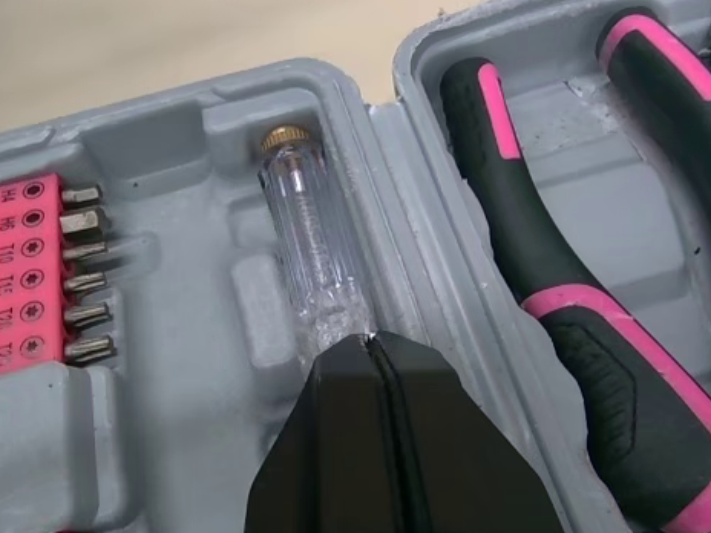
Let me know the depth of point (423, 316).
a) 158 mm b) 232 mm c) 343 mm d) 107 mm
d)
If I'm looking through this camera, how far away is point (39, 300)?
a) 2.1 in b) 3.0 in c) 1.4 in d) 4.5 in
d)
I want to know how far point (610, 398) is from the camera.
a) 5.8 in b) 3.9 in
b)
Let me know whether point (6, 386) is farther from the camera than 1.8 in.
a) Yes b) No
a)
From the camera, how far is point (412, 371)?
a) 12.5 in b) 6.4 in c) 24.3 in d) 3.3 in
d)
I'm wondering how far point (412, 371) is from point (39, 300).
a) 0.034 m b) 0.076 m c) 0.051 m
b)
